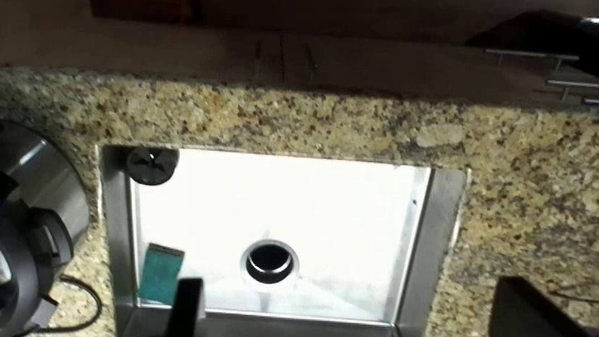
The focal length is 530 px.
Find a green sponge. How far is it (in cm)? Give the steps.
Location: (163, 261)
Opposite edges: (154, 301), (166, 247)
Apparent size = sqrt((166 - 154)^2 + (301 - 247)^2) = 55 px
Physical size: about 10.7 cm
Distance from the camera = focal length * physical size / apparent size = 530 * 10.7 / 55 = 103.1 cm
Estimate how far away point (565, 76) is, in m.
0.965
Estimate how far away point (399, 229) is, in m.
0.947
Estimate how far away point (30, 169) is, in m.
0.601
